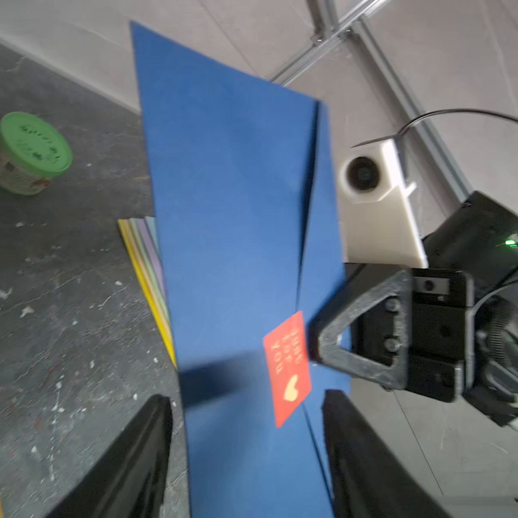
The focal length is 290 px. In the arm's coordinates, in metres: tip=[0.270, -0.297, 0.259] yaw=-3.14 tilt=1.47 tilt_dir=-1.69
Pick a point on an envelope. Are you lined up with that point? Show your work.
Envelope: pixel (237, 137)
Where the gripper would land, going straight down: (232, 417)
Gap right in the image: about -0.054 m
Gap up in the image: about 0.060 m
Image right, in the arm's axes = (cos(yaw), sin(yaw)) = (cos(-3.14), sin(-3.14)) = (-1.000, -0.002)
Image up, in the arm's axes = (-sin(yaw), cos(yaw)) = (0.002, -1.000)
Move = gap right * image right + gap up * image up = -0.054 * (-1.000, -0.002) + 0.060 * (0.002, -1.000) = (0.054, -0.060) m
Target = tip + move = (0.270, -0.297) + (0.054, -0.060) = (0.324, -0.357) m
Distance to move = sqrt(0.054^2 + (-0.060)^2) = 0.081 m
Lined up (within 0.02 m)? 0.081 >= 0.02, so no
